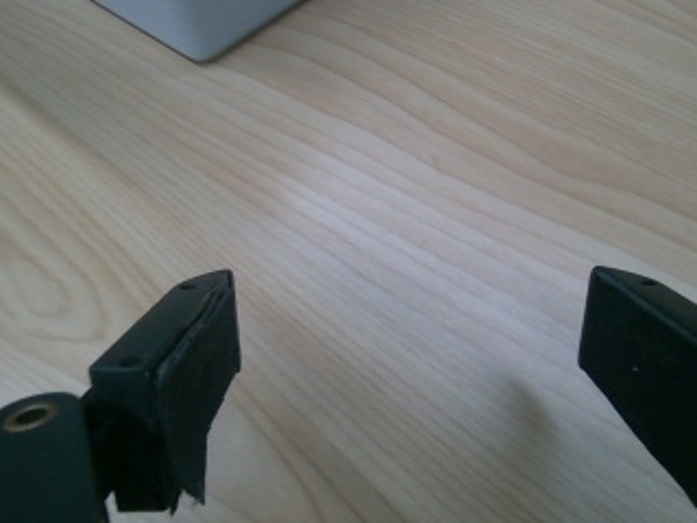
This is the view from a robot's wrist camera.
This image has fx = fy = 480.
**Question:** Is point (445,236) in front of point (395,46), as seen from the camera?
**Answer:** yes

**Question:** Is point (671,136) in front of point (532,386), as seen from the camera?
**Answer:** no

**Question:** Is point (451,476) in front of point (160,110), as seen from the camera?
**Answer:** yes

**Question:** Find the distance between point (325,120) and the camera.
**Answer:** 0.163 meters

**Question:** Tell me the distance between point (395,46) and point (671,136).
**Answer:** 0.103 meters

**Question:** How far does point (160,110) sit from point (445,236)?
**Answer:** 0.109 meters

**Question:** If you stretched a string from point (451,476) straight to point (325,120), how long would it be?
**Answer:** 0.117 meters

